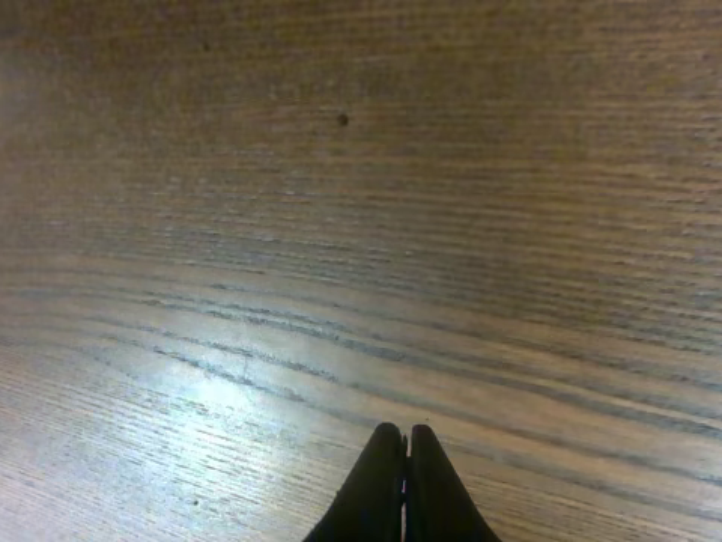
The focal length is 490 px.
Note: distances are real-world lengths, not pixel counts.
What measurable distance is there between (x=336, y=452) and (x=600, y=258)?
0.294ft

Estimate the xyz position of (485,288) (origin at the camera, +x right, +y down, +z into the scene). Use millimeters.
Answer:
(29, 4, 112)

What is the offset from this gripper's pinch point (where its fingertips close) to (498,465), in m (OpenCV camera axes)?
(0.026, 0.014, 0.024)

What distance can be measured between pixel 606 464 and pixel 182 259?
0.13 meters

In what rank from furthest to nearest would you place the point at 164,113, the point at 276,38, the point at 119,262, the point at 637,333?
1. the point at 119,262
2. the point at 164,113
3. the point at 276,38
4. the point at 637,333

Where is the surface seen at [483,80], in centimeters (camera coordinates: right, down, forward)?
(2.7, -4.2, 10.5)

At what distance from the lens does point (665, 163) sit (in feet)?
0.30

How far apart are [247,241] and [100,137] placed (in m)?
0.06

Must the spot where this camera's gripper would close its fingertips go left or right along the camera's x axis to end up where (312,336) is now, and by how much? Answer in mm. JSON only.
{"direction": "left", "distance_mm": 21}

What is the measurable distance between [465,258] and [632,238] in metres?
0.04

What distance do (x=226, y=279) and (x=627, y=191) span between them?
0.11 meters

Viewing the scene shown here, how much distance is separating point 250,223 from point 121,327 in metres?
0.07

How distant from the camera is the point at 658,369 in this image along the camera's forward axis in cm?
9.8

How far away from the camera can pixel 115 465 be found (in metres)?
0.19

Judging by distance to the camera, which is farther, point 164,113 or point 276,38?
point 164,113

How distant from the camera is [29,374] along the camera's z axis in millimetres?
202

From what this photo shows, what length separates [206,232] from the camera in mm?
148

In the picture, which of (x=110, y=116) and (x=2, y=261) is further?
(x=2, y=261)

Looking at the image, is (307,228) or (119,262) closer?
(307,228)

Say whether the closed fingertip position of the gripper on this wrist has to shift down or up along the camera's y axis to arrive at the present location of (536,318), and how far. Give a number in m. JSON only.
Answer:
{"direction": "up", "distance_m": 0.024}

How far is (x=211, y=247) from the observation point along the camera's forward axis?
5.83 inches

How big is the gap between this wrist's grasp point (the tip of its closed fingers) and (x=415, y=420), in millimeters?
34

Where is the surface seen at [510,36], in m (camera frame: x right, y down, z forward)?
(0.032, -0.050, 0.100)

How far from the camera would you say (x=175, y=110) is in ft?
0.47

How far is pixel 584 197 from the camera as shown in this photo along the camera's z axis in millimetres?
99

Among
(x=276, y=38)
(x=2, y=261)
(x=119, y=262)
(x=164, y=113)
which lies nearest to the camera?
(x=276, y=38)

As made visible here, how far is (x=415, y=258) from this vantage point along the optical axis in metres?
0.12
